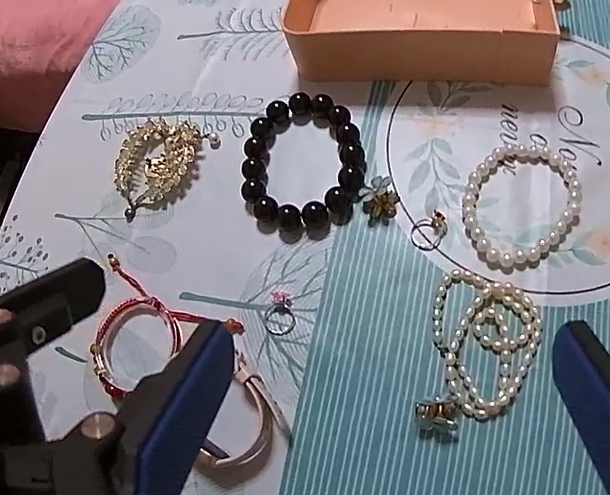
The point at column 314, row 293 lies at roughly 27 centimetres from the camera.
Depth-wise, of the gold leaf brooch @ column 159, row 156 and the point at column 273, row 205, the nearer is the point at column 273, row 205.
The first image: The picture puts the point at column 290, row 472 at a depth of 23 centimetres.
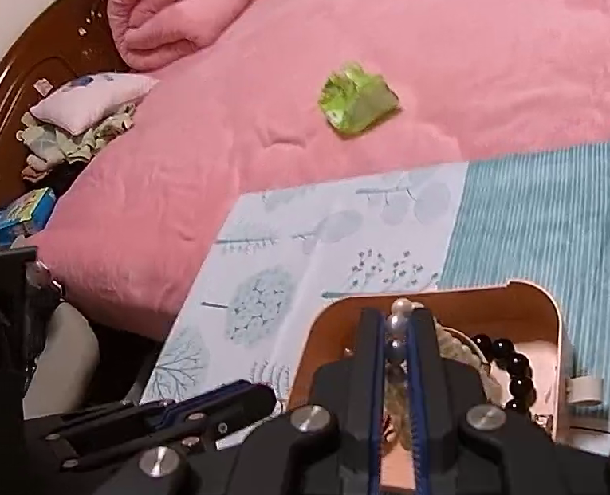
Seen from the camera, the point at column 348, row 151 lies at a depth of 76 centimetres.
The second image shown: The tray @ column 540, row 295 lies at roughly 26 centimetres from the camera.
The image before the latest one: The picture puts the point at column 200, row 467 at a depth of 25 centimetres.
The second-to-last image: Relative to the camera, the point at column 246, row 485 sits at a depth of 24 centimetres.
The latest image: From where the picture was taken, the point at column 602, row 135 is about 49 centimetres away.
